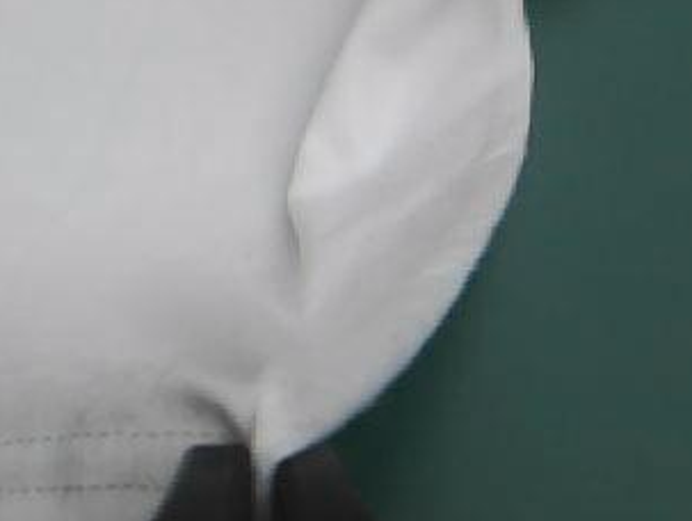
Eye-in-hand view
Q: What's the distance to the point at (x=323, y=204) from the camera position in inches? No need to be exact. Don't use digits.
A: Thirteen inches.
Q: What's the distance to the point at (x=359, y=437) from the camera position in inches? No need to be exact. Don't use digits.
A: Thirteen inches.
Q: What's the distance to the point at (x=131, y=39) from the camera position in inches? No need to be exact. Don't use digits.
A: Fourteen inches.
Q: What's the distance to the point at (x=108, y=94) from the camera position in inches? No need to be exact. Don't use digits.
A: Fourteen inches.
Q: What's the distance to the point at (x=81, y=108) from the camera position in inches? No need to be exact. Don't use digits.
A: Fourteen inches.
